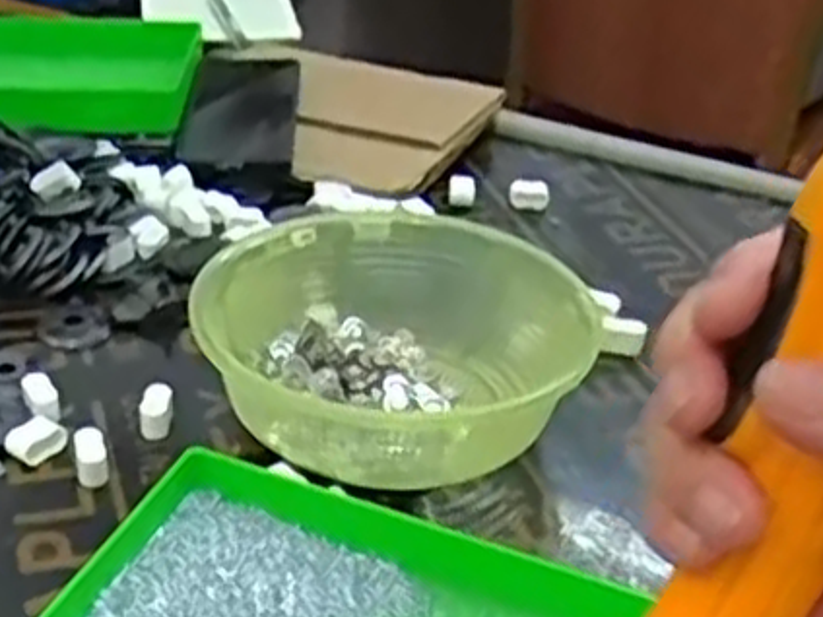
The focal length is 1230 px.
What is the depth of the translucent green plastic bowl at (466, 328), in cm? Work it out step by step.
Opposite edges: (190, 330), (605, 330)
Actual span ≈ 21.6 cm
Span in pixels = 605 - 190 = 415 px
Depth = focal length × actual span / span in pixels = 1230 × 21.6 / 415 = 64.0 cm
